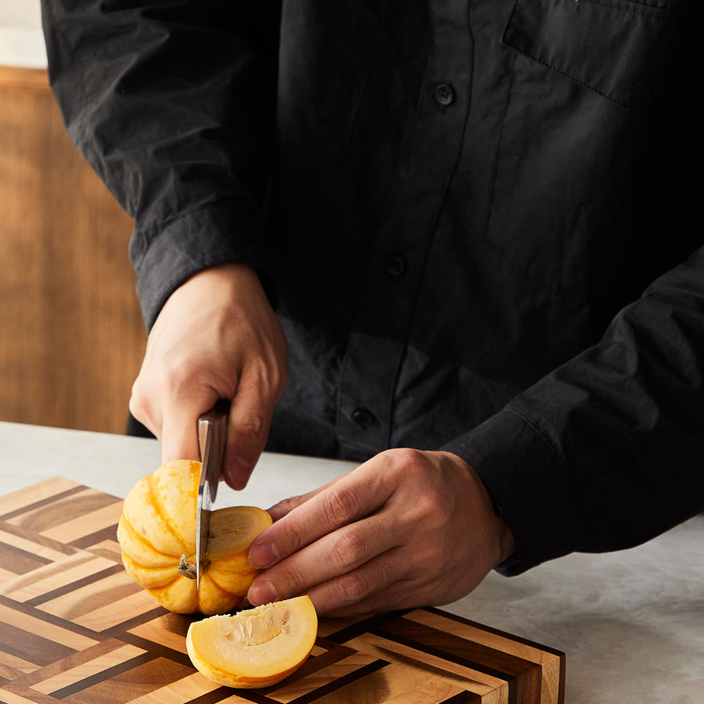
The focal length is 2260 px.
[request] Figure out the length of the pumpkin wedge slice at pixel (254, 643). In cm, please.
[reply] 6.9
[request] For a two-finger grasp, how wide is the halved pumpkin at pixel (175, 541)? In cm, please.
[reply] 8.8
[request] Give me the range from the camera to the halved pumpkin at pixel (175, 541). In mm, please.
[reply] 1247
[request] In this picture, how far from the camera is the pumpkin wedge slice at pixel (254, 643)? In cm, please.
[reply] 118.4
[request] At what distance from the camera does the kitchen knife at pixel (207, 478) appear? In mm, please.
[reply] 1257
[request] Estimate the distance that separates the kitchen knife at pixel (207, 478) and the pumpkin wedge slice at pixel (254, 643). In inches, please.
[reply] 4.6
